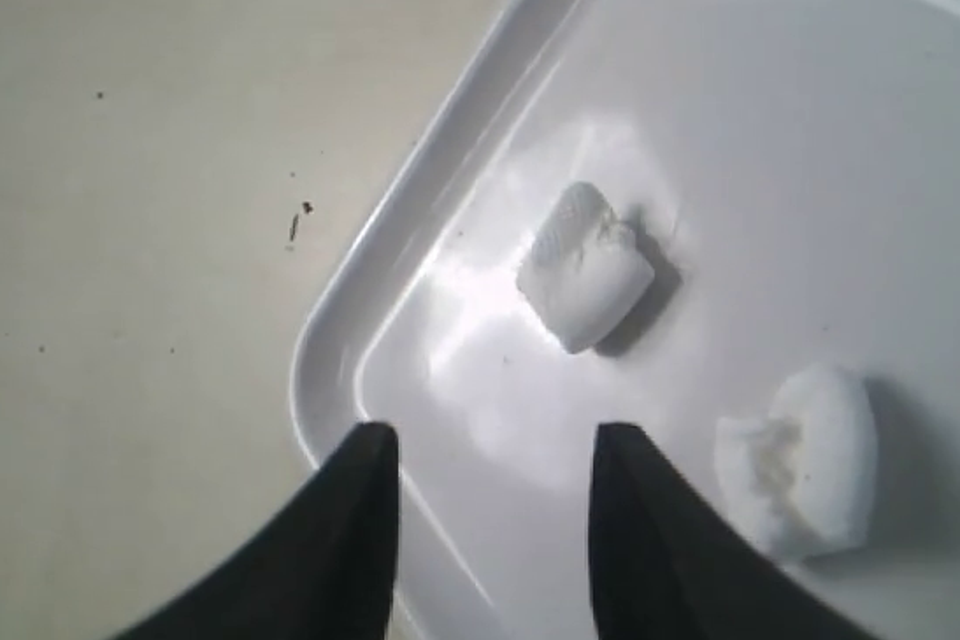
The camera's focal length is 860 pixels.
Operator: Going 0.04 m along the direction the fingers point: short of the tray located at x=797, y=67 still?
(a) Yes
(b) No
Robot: (a) Yes
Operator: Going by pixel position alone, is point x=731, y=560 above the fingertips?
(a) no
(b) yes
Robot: (a) no
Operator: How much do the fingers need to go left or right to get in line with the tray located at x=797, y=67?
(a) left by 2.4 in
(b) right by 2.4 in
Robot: (b) right by 2.4 in
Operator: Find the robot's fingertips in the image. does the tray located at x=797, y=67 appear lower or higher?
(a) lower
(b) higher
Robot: (b) higher
